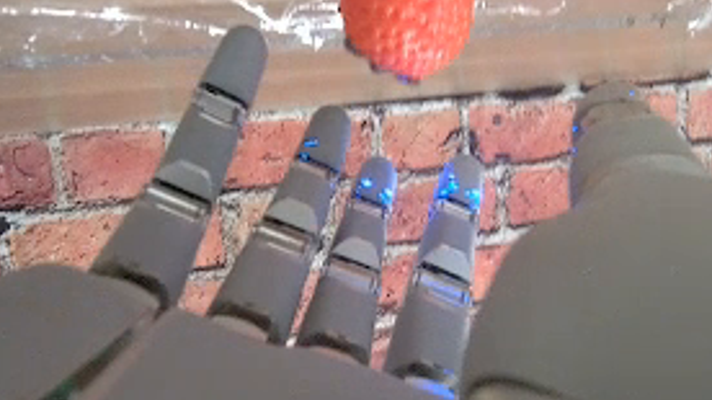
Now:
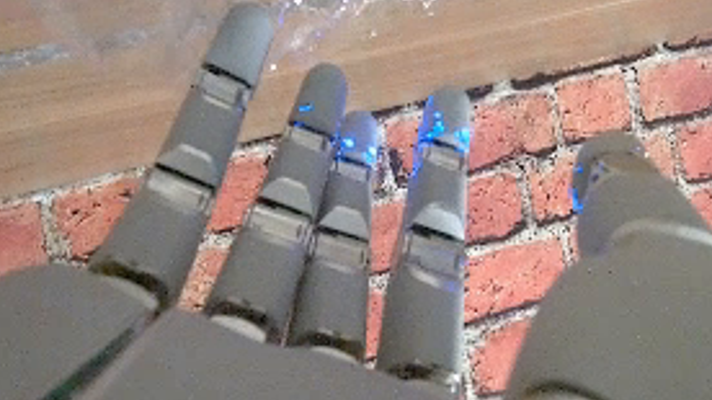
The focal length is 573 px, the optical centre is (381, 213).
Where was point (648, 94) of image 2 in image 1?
[695, 114]
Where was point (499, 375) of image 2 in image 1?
hidden
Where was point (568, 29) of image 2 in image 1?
[656, 56]
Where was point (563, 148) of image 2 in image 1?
hidden
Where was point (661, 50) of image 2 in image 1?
out of view
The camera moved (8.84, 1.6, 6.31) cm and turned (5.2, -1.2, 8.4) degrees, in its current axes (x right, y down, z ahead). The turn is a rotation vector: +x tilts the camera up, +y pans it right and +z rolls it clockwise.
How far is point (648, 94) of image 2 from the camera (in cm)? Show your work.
Same point in image 1: (695, 114)
Lens distortion: small, but non-square pixels can throw off triangulation
Estimated depth: about 61.9 cm
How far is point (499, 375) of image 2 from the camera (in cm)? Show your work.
Same point in image 1: hidden, so can't triangulate
Estimated depth: about 56.2 cm
